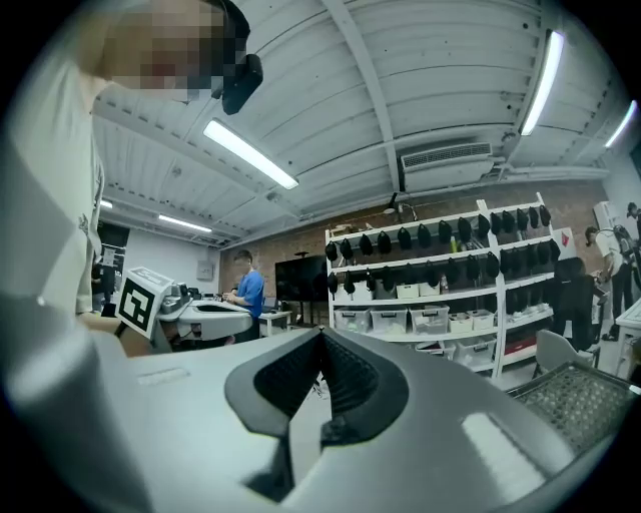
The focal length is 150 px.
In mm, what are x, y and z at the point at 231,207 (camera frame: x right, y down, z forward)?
(-2016, -1057, 2972)

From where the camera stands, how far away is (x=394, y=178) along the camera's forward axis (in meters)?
2.020

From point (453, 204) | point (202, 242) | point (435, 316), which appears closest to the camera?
point (435, 316)

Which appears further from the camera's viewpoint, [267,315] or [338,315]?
[267,315]

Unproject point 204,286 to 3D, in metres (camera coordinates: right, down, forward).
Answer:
(-4.132, 1.059, 4.458)

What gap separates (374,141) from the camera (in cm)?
157.5

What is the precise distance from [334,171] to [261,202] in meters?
1.632

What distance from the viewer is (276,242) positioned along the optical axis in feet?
11.790

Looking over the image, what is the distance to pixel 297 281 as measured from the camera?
2.520 metres

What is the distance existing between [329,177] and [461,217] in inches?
76.09

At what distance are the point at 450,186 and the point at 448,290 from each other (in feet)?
5.155

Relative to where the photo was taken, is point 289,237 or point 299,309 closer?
point 299,309

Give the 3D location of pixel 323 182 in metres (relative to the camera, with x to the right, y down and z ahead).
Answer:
(-0.004, -1.245, 2.439)

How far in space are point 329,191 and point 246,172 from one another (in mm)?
1456

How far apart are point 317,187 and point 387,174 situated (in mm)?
1201

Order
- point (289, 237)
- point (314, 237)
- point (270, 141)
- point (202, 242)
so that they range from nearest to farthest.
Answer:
point (270, 141) < point (314, 237) < point (289, 237) < point (202, 242)

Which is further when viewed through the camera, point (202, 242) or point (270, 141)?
point (202, 242)

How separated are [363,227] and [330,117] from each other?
1736 millimetres

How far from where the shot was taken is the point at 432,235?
1.939 m

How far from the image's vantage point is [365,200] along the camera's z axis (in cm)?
247.1

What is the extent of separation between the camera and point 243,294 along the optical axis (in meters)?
1.597

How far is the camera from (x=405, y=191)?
216.5 centimetres

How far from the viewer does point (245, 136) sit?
138.2 centimetres
